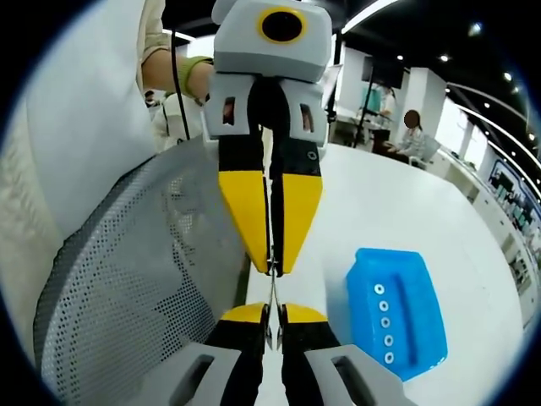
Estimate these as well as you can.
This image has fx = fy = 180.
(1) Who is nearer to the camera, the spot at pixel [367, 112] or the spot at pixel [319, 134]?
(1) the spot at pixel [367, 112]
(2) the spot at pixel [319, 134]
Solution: 2
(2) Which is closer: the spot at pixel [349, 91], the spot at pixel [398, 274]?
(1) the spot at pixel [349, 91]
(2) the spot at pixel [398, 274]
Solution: 2
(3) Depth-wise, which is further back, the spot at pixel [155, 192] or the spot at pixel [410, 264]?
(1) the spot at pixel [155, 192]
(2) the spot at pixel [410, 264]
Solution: 2
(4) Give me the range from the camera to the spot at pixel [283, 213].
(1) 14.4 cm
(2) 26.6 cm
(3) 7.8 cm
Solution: 3
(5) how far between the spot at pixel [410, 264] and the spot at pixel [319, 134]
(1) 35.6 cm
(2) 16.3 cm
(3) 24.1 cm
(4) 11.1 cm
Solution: 3
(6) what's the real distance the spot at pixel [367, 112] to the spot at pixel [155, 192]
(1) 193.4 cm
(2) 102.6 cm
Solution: 1
